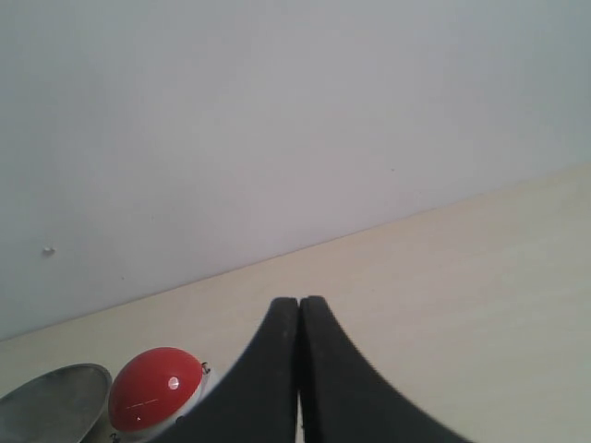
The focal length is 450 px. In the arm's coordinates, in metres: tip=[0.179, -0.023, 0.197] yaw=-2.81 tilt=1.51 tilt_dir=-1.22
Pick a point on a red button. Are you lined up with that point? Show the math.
Red button: pixel (152, 389)
Where the gripper would land if lowered straight down: below the picture
Gap right in the picture ≈ -0.192 m
Gap up in the picture ≈ 0.211 m
Picture right, in the arm's axes = (cos(yaw), sin(yaw)) = (cos(-2.81), sin(-2.81)) = (-0.946, -0.326)
Picture up, in the arm's axes = (-sin(yaw), cos(yaw)) = (0.326, -0.946)
Move = gap right * picture right + gap up * picture up = -0.192 * (-0.946, -0.326) + 0.211 * (0.326, -0.946) = (0.250, -0.137) m
New position = tip + move = (0.179, -0.023) + (0.250, -0.137) = (0.429, -0.160) m
Distance to move = sqrt(0.250^2 + (-0.137)^2) = 0.285 m
Lined up (within 0.02 m)? 0.285 >= 0.02, so no
